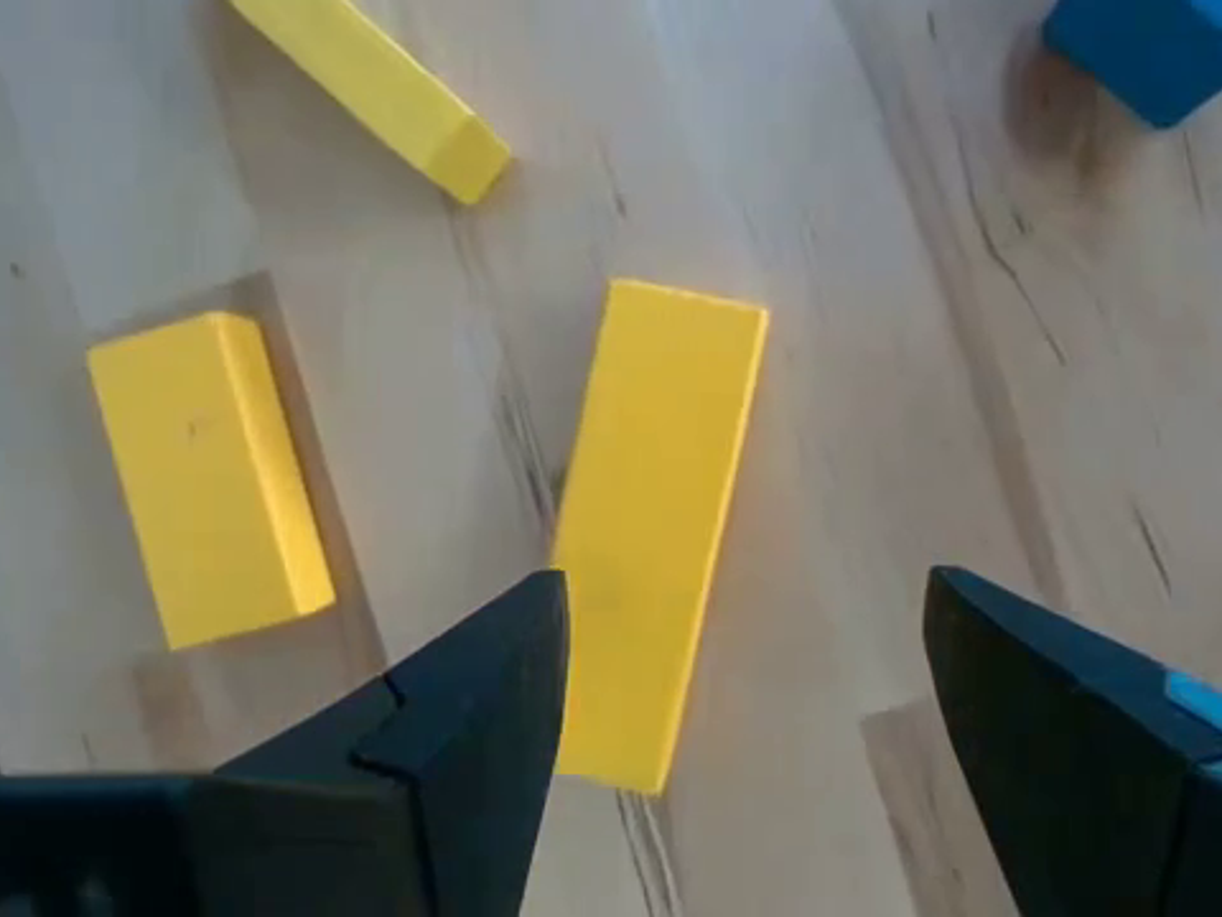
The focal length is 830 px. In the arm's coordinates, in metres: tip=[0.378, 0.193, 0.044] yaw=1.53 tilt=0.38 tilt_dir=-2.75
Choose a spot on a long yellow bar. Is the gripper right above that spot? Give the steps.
Long yellow bar: pixel (655, 526)
Spot straight below the gripper: (774, 553)
Offset right in the image ≈ -0.019 m
Offset up in the image ≈ 0.006 m
Image right, in the arm's axes = (cos(yaw), sin(yaw)) = (cos(1.53), sin(1.53)) = (0.041, 0.999)
Image up, in the arm's axes = (-sin(yaw), cos(yaw)) = (-0.999, 0.041)
Move = offset right × image right + offset up × image up = -0.019 × (0.041, 0.999) + 0.006 × (-0.999, 0.041) = (-0.007, -0.019) m
Goal = tip + move = (0.378, 0.193) + (-0.007, -0.019) = (0.371, 0.174) m
Distance to move = √((-0.007)² + (-0.019)²) = 0.02025 m
Lined up (within 0.02 m)? 0.02025 ≥ 0.02, so no
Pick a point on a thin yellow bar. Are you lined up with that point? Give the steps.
Thin yellow bar: pixel (362, 90)
Spot straight below the gripper: (774, 553)
Offset right in the image ≈ -0.068 m
Offset up in the image ≈ 0.081 m
Image right, in the arm's axes = (cos(yaw), sin(yaw)) = (cos(1.53), sin(1.53)) = (0.041, 0.999)
Image up, in the arm's axes = (-sin(yaw), cos(yaw)) = (-0.999, 0.041)
Move = offset right × image right + offset up × image up = -0.068 × (0.041, 0.999) + 0.081 × (-0.999, 0.041) = (-0.084, -0.065) m
Goal = tip + move = (0.378, 0.193) + (-0.084, -0.065) = (0.294, 0.128) m
Distance to move = √((-0.084)² + (-0.065)²) = 0.106 m
Lined up (within 0.02 m)? 0.106 ≥ 0.02, so no
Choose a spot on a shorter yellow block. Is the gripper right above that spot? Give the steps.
Shorter yellow block: pixel (212, 477)
Spot straight below the gripper: (774, 553)
Offset right in the image ≈ -0.105 m
Offset up in the image ≈ 0.014 m
Image right, in the arm's axes = (cos(yaw), sin(yaw)) = (cos(1.53), sin(1.53)) = (0.041, 0.999)
Image up, in the arm's axes = (-sin(yaw), cos(yaw)) = (-0.999, 0.041)
Move = offset right × image right + offset up × image up = -0.105 × (0.041, 0.999) + 0.014 × (-0.999, 0.041) = (-0.018, -0.104) m
Goal = tip + move = (0.378, 0.193) + (-0.018, -0.104) = (0.360, 0.089) m
Distance to move = √((-0.018)² + (-0.104)²) = 0.106 m
Lined up (within 0.02 m)? 0.106 ≥ 0.02, so no
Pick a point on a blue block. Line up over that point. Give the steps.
Blue block: pixel (1169, 44)
Spot straight below the gripper: (774, 553)
Offset right in the image ≈ 0.063 m
Offset up in the image ≈ 0.083 m
Image right, in the arm's axes = (cos(yaw), sin(yaw)) = (cos(1.53), sin(1.53)) = (0.041, 0.999)
Image up, in the arm's axes = (-sin(yaw), cos(yaw)) = (-0.999, 0.041)
Move = offset right × image right + offset up × image up = 0.063 × (0.041, 0.999) + 0.083 × (-0.999, 0.041) = (-0.080, 0.066) m
Goal = tip + move = (0.378, 0.193) + (-0.080, 0.066) = (0.298, 0.259) m
Distance to move = √((-0.080)² + 0.066²) = 0.104 m
Already lined up (within 0.02 m)? 0.104 ≥ 0.02, so no
